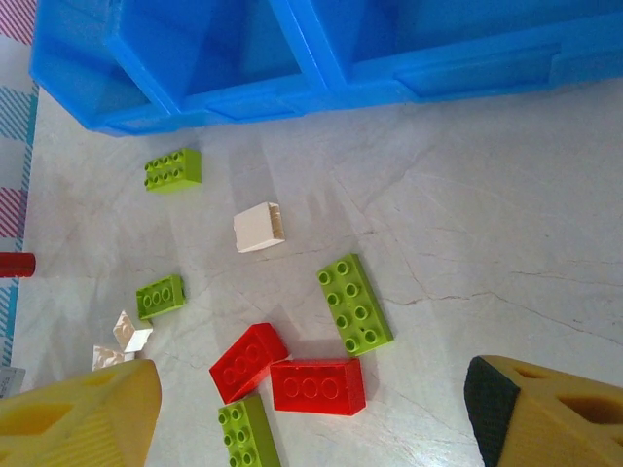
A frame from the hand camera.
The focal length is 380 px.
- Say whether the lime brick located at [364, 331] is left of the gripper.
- nope
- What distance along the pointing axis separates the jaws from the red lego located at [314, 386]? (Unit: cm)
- 11.5 centimetres
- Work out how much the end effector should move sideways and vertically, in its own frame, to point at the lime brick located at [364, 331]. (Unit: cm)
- right by 3.5 centimetres, down by 9.4 centimetres
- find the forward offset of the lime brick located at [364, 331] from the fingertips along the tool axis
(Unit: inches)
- 5.0 inches
